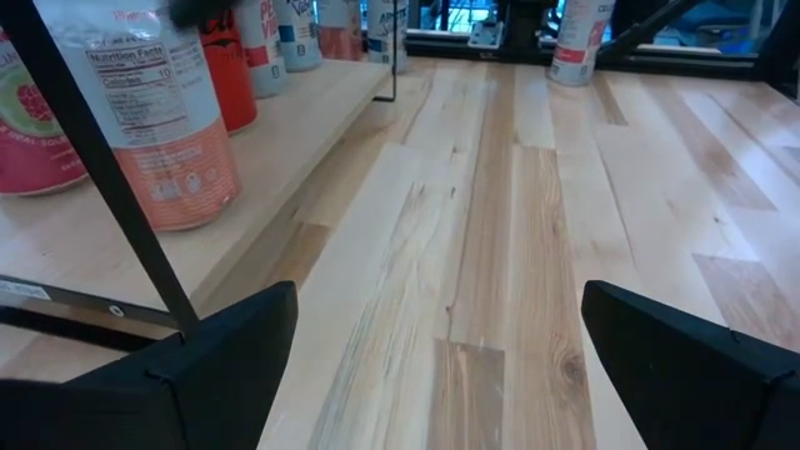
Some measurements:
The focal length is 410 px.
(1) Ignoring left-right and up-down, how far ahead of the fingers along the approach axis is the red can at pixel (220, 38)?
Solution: Approximately 23.3 centimetres.
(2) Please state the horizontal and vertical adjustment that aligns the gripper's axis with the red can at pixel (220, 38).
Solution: The gripper should go 14.7 centimetres left and 8.7 centimetres up.
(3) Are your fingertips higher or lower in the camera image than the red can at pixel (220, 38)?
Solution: The fingertips are lower in the camera image.
